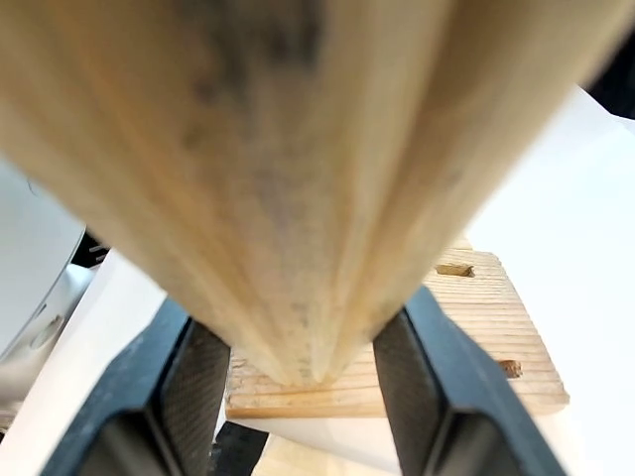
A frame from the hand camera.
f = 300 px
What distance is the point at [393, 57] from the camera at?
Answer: 1.3 inches.
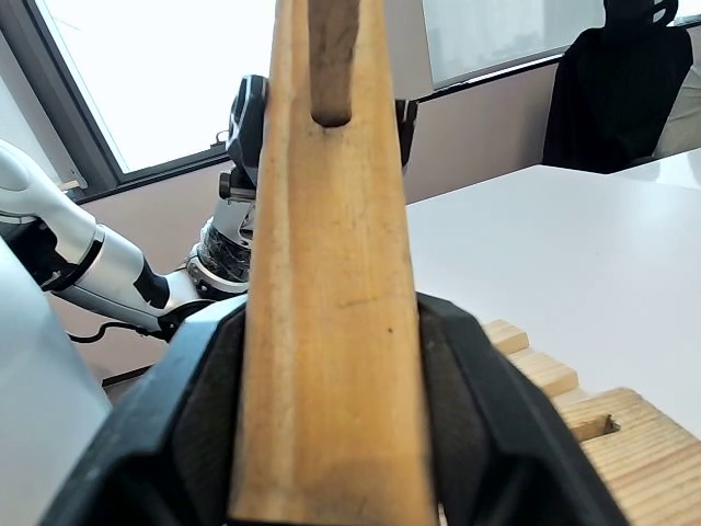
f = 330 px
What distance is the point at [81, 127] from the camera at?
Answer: 46.7 inches.
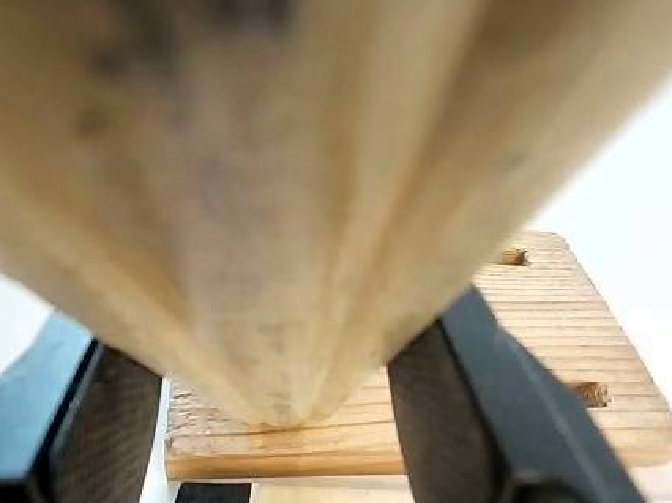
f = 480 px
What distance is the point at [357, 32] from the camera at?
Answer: 1.5 inches.
